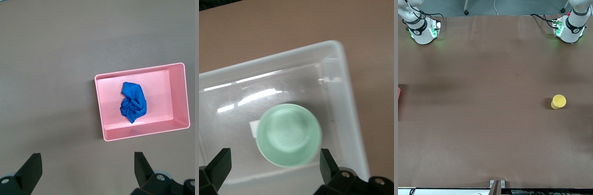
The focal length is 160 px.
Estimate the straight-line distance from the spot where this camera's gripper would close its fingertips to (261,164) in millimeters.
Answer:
206

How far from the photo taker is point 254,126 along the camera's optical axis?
336 millimetres

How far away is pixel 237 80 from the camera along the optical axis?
0.326 meters

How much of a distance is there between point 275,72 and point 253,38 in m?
0.085

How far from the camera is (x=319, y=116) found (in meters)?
0.340

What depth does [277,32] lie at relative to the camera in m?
0.328

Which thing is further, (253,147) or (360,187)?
(253,147)

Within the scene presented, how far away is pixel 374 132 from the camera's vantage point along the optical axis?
1.130 ft

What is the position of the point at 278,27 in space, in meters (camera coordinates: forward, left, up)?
(0.328, 0.037, 0.147)

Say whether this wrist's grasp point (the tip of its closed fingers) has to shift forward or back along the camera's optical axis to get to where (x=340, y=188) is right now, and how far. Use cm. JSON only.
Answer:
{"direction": "back", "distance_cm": 7.1}

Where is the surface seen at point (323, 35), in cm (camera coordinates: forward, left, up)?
(33.1, -5.5, 12.8)

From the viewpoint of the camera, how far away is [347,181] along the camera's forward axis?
10.0cm

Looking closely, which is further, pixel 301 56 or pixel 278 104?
pixel 278 104

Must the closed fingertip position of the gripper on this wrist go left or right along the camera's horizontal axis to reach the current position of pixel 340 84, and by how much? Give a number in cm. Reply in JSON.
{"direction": "right", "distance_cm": 9.2}

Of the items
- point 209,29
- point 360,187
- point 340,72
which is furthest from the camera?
point 209,29

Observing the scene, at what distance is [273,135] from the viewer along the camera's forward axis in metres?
0.339

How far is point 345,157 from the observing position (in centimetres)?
32.7

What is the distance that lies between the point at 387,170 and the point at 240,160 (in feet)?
1.055

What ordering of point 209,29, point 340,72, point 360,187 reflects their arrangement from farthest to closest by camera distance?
1. point 209,29
2. point 340,72
3. point 360,187

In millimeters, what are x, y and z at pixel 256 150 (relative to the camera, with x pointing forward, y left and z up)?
(340, 87, -116)

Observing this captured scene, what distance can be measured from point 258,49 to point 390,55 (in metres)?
0.274

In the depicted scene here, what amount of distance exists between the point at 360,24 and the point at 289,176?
0.356 metres

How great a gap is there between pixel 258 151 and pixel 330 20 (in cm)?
31.7

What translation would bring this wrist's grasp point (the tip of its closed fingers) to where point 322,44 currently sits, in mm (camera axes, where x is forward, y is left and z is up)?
(70, -60, 141)

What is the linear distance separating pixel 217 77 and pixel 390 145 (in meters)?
0.376

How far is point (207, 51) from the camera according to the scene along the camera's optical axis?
32.6 centimetres
